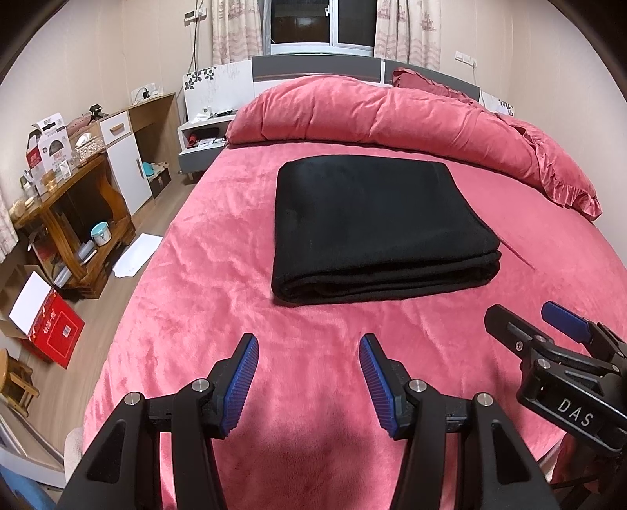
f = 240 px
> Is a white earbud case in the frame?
No.
> Point to the folded black pants. If it isn't there, say "not visible".
x=376, y=224
> Give the pixel coordinates of a pink bed. If it isn't there, say "not visible".
x=196, y=298
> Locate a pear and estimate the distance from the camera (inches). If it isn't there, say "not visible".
not visible
